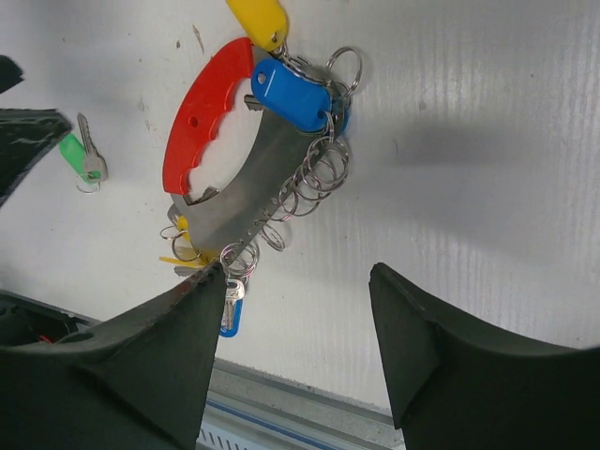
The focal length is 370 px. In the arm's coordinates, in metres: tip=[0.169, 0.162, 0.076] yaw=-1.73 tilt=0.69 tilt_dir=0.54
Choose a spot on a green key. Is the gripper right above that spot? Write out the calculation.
Green key: at (71, 149)
Where the gripper would land: (352, 223)
Offset right in the image ≈ -0.242 m
Offset up in the image ≈ 0.023 m
Image right, in the arm's axes = (cos(yaw), sin(yaw)) = (cos(-1.73), sin(-1.73)) = (-0.159, -0.987)
Image up, in the arm's axes = (-sin(yaw), cos(yaw)) = (0.987, -0.159)
Move = offset right × image right + offset up × image up = -0.242 × (-0.159, -0.987) + 0.023 × (0.987, -0.159) = (0.061, 0.235) m
New position = tip + move = (0.169, 0.162) + (0.061, 0.235) = (0.230, 0.397) m
Distance to move = √(0.061² + 0.235²) = 0.243 m
Lined up (within 0.02 m)? 0.243 ≥ 0.02, so no
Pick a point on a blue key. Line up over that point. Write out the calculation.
Blue key: at (301, 100)
Where the gripper would land: (352, 223)
Offset right in the image ≈ -0.024 m
Offset up in the image ≈ 0.064 m
Image right, in the arm's axes = (cos(yaw), sin(yaw)) = (cos(-1.73), sin(-1.73)) = (-0.159, -0.987)
Image up, in the arm's axes = (-sin(yaw), cos(yaw)) = (0.987, -0.159)
Move = offset right × image right + offset up × image up = -0.024 × (-0.159, -0.987) + 0.064 × (0.987, -0.159) = (0.067, 0.014) m
New position = tip + move = (0.169, 0.162) + (0.067, 0.014) = (0.236, 0.176) m
Distance to move = √(0.067² + 0.014²) = 0.068 m
Lined up before the move (within 0.02 m)? 0.068 ≥ 0.02, so no
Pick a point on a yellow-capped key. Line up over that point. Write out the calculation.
Yellow-capped key: at (263, 19)
Where the gripper would land: (352, 223)
Offset right in the image ≈ -0.051 m
Offset up in the image ≈ 0.102 m
Image right, in the arm's axes = (cos(yaw), sin(yaw)) = (cos(-1.73), sin(-1.73)) = (-0.159, -0.987)
Image up, in the arm's axes = (-sin(yaw), cos(yaw)) = (0.987, -0.159)
Move = offset right × image right + offset up × image up = -0.051 × (-0.159, -0.987) + 0.102 × (0.987, -0.159) = (0.109, 0.034) m
New position = tip + move = (0.169, 0.162) + (0.109, 0.034) = (0.278, 0.196) m
Distance to move = √(0.109² + 0.034²) = 0.114 m
Lined up before the move (within 0.02 m)? 0.114 ≥ 0.02, so no
